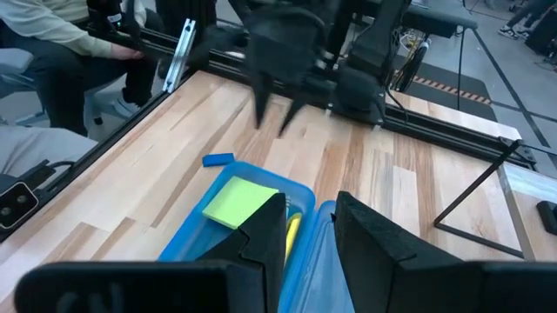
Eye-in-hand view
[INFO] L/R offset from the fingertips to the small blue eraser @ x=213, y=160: left 12.3 cm
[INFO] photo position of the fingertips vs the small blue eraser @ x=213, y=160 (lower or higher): lower
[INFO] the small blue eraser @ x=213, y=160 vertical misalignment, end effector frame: down 11.1 cm
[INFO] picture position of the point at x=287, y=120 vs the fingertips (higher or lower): higher
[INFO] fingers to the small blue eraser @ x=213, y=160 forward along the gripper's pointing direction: 33.5 cm
